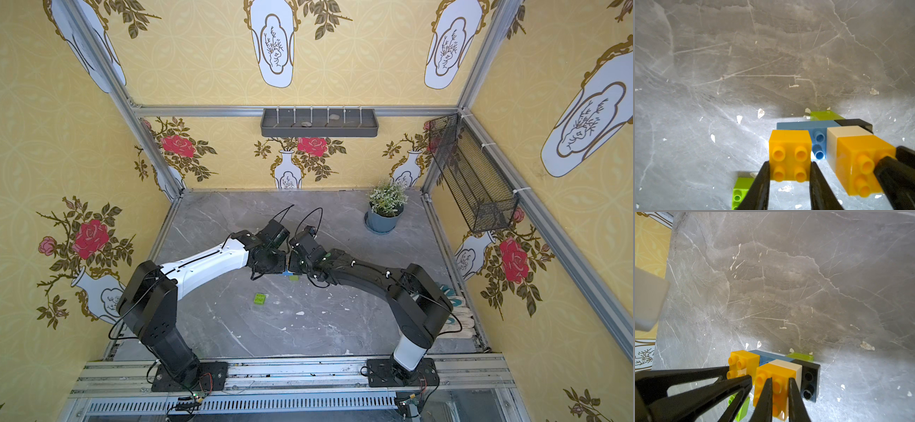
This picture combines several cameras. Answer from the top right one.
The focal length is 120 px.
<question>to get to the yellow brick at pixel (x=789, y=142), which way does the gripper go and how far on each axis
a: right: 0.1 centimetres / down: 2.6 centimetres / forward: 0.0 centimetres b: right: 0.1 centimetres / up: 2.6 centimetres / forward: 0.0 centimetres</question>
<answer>b</answer>
